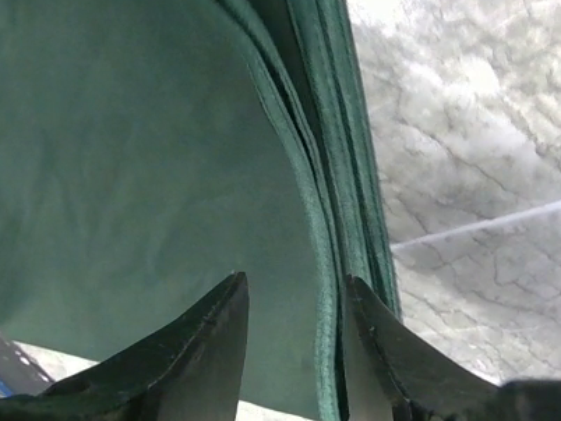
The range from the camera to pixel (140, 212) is 21.8cm.
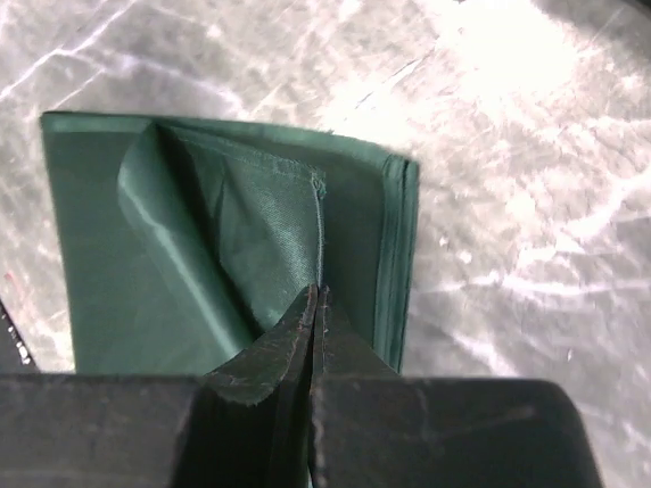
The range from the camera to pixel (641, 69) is 14.7cm.
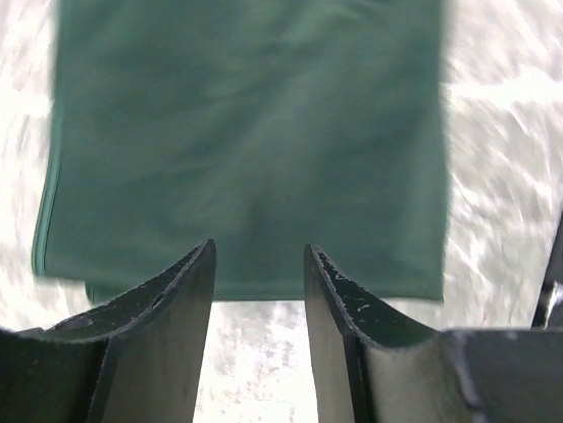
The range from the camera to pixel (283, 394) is 26.0cm.
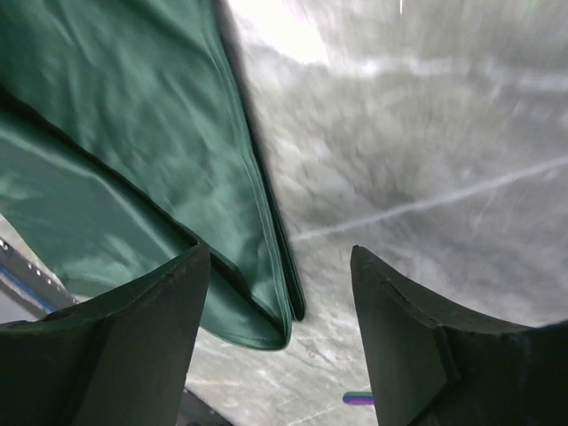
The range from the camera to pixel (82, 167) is 21.1cm.
